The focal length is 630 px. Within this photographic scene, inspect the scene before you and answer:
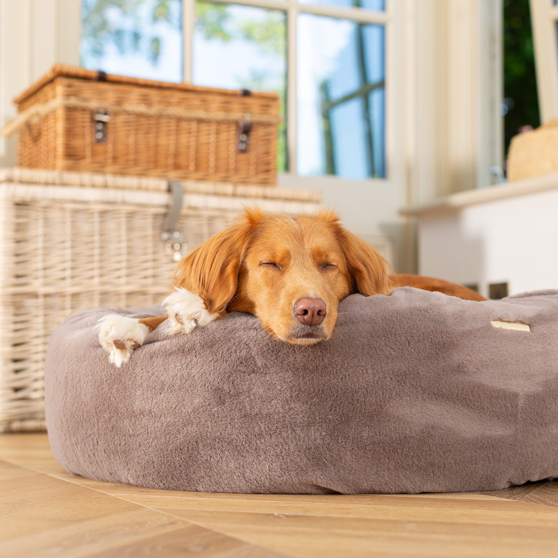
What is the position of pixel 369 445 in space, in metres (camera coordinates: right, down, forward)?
(0.20, 0.36, 1.38)

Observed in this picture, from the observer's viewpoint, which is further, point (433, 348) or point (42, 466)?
point (42, 466)

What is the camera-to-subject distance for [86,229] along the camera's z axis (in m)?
2.40

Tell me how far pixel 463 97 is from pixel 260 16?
1210mm

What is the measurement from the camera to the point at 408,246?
11.8 ft

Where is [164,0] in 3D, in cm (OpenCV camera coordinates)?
(-58, -141, 320)

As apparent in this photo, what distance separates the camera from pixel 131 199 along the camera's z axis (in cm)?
244

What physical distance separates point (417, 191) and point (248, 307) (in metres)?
2.25

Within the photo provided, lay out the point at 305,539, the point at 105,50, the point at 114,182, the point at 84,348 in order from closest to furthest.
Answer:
1. the point at 305,539
2. the point at 84,348
3. the point at 114,182
4. the point at 105,50

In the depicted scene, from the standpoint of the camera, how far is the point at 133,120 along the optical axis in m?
2.58

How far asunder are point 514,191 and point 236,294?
1.60 metres

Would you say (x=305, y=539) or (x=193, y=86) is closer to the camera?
(x=305, y=539)

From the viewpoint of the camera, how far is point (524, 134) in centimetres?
296

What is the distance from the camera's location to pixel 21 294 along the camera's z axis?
91.1 inches

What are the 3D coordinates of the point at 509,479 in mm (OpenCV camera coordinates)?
(535, 465, 1471)

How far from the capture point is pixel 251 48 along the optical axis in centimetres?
337

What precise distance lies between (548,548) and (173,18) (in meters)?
2.99

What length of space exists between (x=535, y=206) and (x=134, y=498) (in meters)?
2.09

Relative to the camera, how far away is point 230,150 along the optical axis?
9.03 feet

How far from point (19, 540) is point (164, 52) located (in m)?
2.69

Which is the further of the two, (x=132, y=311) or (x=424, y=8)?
(x=424, y=8)

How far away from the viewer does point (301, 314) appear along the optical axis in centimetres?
135

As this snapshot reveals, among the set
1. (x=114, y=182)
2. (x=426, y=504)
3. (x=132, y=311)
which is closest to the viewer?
(x=426, y=504)
